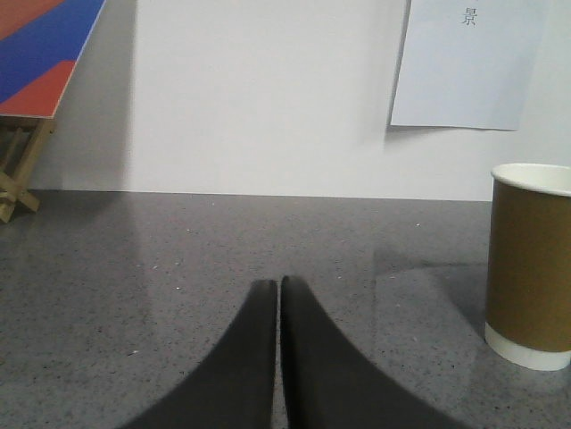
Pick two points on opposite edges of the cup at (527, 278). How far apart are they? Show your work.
Real size ~ 15.0 cm
Edges: (527, 164), (527, 367)
Apparent size = 367 - 164 = 203 px
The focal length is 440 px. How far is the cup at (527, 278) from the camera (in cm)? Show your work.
Distance = focal length * real size / apparent size = 440 * 15.0 / 203 = 32.5 cm
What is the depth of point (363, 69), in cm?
65.0
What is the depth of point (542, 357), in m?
0.308
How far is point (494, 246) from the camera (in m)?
0.327
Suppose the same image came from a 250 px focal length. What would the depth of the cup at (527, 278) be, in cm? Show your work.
Distance = focal length * real size / apparent size = 250 * 15.0 / 203 = 18.5 cm
